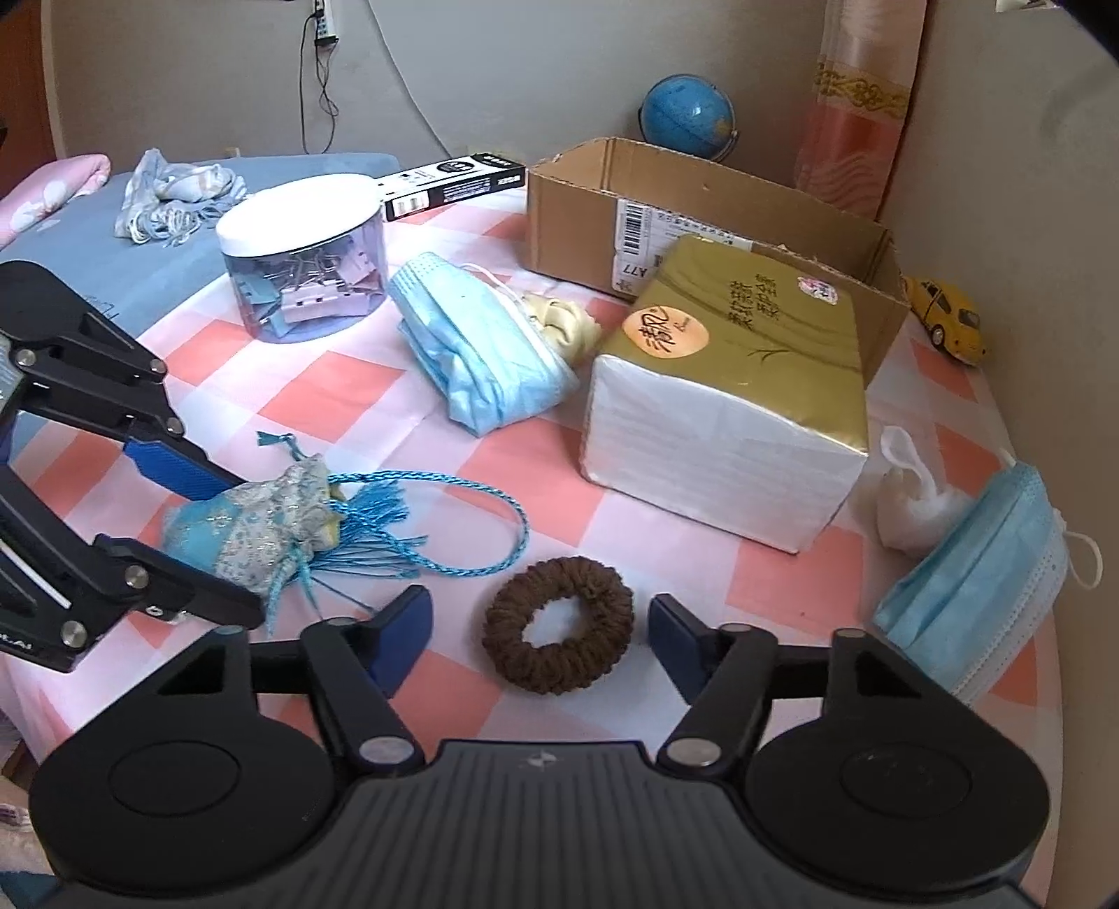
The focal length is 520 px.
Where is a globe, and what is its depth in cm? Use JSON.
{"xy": [685, 115], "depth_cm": 83.1}
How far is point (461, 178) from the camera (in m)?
0.404
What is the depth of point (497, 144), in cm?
120.8
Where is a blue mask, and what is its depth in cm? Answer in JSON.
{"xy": [472, 339], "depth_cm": 20.2}
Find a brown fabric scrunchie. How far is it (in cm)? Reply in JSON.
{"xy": [561, 667], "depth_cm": 14.2}
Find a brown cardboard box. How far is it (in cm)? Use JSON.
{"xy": [577, 191], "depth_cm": 25.6}
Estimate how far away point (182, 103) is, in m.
1.290
